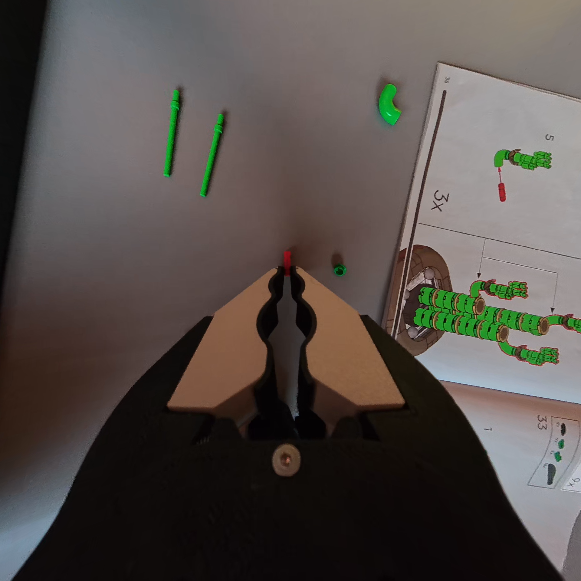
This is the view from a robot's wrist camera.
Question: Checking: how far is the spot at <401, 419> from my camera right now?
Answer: 0.061 metres

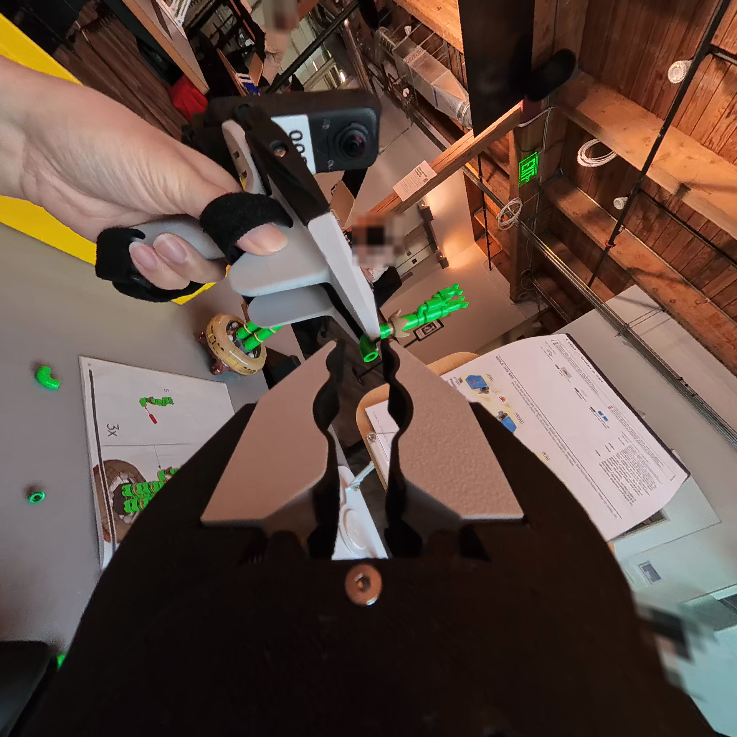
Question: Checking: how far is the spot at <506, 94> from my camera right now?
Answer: 2.868 metres

